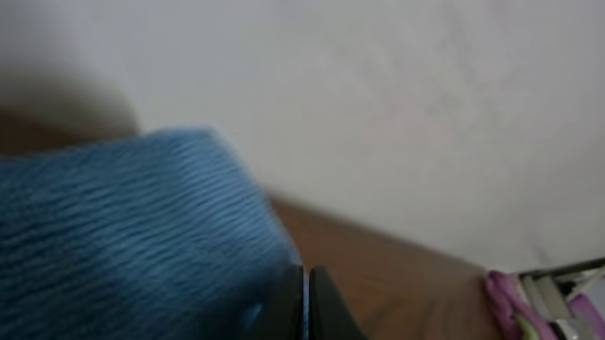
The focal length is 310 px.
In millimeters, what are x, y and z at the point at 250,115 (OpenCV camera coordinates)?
(-34, -35, 197)

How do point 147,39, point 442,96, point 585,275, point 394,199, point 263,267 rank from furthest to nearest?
point 585,275 → point 394,199 → point 442,96 → point 147,39 → point 263,267

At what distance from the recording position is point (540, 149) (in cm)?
31.9

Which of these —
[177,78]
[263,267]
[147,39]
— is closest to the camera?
[263,267]

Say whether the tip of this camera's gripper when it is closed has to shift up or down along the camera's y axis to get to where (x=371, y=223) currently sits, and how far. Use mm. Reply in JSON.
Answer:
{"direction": "down", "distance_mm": 29}

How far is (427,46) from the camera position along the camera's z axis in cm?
17.9

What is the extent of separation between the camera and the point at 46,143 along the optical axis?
4.75 inches

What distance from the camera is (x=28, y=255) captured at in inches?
2.84

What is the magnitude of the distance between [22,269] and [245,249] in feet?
0.180

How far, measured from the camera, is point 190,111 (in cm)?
18.4

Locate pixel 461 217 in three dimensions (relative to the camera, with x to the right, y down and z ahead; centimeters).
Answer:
(23.7, 7.1, 46.1)

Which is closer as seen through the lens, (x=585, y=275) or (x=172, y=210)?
(x=172, y=210)

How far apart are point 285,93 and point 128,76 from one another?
0.085 m

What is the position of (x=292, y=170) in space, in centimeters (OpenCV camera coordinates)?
(-1.0, 0.0, 25.8)

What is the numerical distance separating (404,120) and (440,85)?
3.6 cm

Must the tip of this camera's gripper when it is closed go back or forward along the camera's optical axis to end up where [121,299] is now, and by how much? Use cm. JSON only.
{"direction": "back", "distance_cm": 1.7}

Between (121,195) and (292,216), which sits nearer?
(121,195)

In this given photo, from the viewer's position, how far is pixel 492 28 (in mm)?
176

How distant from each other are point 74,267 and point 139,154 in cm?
3.6

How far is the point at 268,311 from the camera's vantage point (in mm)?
64

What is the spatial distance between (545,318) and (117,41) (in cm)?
161.9

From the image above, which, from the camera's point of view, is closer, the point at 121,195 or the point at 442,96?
the point at 121,195

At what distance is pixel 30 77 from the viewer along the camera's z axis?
128 mm

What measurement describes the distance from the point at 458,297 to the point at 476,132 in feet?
1.077

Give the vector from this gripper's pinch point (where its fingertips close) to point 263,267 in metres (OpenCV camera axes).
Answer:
(-0.013, -0.002, 0.005)

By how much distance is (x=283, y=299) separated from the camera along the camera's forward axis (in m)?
0.069

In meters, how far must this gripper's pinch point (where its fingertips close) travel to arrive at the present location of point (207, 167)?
0.049
